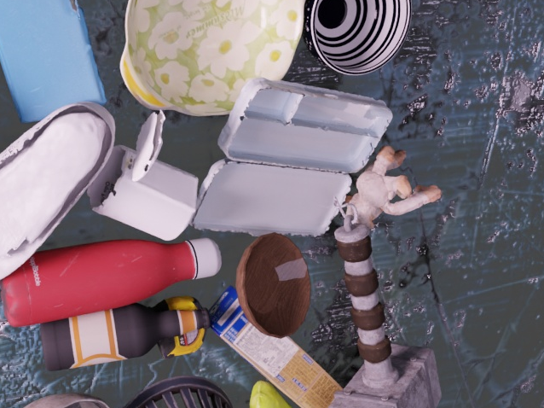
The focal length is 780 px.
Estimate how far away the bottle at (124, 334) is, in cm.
84.9
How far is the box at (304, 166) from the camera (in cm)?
86.0
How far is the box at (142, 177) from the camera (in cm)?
78.8
